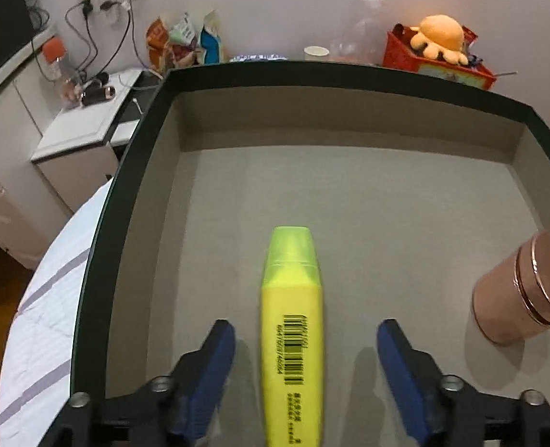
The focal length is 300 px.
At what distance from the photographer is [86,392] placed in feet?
0.241

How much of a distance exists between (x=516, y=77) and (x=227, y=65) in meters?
1.366

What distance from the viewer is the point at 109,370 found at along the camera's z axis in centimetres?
9.0

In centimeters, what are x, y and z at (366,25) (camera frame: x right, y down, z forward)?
(24.6, -58.5, 69.7)

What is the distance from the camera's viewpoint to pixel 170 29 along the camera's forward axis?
2.410ft

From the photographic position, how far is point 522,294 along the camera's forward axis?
9.2cm

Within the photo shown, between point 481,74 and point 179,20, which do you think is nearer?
point 481,74

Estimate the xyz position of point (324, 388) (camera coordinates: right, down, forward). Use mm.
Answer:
(21, 72, 115)

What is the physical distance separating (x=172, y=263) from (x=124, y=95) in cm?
85.8

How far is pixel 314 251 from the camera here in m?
0.139

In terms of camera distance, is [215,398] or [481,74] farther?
[481,74]

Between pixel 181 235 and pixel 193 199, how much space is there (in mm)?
24

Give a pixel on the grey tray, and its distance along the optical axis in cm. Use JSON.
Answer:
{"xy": [358, 134], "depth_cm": 20.1}

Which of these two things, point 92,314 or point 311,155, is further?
point 311,155

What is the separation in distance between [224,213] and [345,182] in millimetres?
76

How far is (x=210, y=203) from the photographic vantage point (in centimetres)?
17.1

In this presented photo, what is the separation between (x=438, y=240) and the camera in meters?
0.156

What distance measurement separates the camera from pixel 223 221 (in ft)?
0.540
